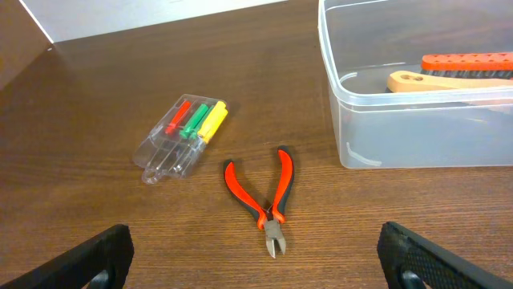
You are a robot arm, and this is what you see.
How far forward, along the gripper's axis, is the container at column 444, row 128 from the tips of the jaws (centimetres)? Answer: 10.6
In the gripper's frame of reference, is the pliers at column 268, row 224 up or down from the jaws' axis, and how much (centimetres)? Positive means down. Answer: 8.5
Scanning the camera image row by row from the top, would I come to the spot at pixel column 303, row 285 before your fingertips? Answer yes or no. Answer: no
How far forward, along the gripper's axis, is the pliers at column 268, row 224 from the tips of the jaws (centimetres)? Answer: 9.8
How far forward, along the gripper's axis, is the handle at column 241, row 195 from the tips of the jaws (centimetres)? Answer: 12.5
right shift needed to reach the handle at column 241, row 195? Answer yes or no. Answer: no
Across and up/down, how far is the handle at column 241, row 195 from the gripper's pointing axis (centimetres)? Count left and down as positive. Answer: [1.4, 7.5]
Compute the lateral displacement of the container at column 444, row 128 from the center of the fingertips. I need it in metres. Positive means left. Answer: -0.139
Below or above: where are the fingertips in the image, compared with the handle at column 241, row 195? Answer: below
